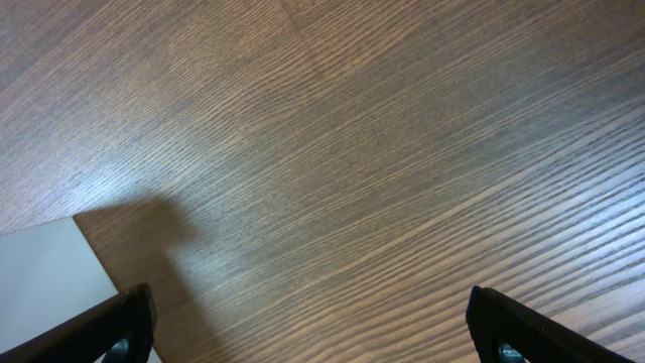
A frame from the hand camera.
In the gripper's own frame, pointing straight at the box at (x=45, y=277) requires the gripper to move down.
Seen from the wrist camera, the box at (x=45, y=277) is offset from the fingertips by 20.1 cm to the left.
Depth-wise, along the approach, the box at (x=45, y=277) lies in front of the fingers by 11.3 cm.
